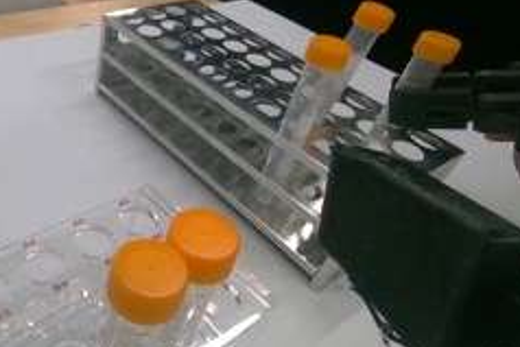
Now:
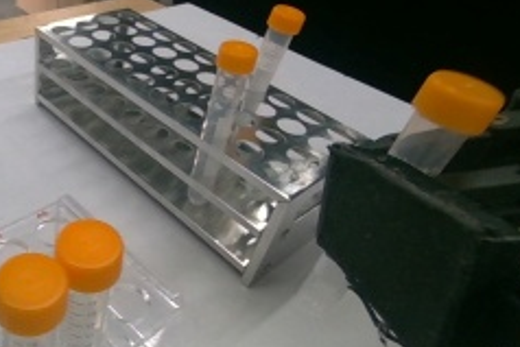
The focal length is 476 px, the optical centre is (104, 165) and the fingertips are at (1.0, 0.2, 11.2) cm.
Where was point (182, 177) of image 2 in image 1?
[253, 174]
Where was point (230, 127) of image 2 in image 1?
[310, 126]
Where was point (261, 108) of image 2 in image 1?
[338, 107]
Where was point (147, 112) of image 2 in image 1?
[220, 105]
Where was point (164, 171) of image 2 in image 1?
[232, 166]
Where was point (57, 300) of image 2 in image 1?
[180, 288]
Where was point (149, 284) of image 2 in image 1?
[238, 281]
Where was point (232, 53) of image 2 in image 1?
[323, 48]
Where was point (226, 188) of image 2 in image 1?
[300, 188]
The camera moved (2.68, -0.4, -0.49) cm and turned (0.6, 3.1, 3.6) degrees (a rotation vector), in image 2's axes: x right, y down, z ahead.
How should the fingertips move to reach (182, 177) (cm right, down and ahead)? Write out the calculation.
In image 1: (253, 174)
Lens distortion: small
Without the rotation = (253, 174) rotated by (-0.6, -3.1, -3.6) degrees = (226, 170)
Disparity in x = 226 - 182 = 44 px
Pixels from centre = 226 - 104 = 122 px
Depth = (focal length * move right - pixels from centre * move ahead) / disparity = (476 * 2.68 - 122 * (-0.49)) / 44 = (1275.68 - (-59.78)) / 44 = 1335.46 / 44 = 30.4 cm
Right of the camera = (x - centre x) * depth / focal length = (182 - 104) * 30.4 / 476 = 5.0 cm
Down from the camera = (y - centre y) * depth / focal length = (177 - 165) * 30.4 / 476 = 0.8 cm
From the fingertips = (right, down, depth) - fingertips = (5.0, 0.8, 30.4) - (1.0, 0.2, 11.2) = (4.0, 0.6, 19.2) cm
Is that point where the fingertips would close? no
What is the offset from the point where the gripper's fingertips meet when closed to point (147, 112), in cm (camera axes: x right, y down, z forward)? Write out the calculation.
In image 1: (220, 105)
Lens distortion: small
Without the rotation = (220, 105) rotated by (-0.6, -3.1, -3.6) degrees = (189, 104)
Disparity in x = 189 - 147 = 42 px
Pixels from centre = 189 - 104 = 85 px
Depth = (focal length * move right - pixels from centre * move ahead) / disparity = (476 * 2.68 - 85 * (-0.49)) / 42 = (1275.68 - (-41.65)) / 42 = 1317.33 / 42 = 31.4 cm
Right of the camera = (x - centre x) * depth / focal length = (147 - 104) * 31.4 / 476 = 2.8 cm
Down from the camera = (y - centre y) * depth / focal length = (112 - 165) * 31.4 / 476 = -3.5 cm
From the fingertips = (right, down, depth) - fingertips = (2.8, -3.5, 31.4) - (1.0, 0.2, 11.2) = (1.8, -3.7, 20.2) cm
Is that point where the fingertips would close? no
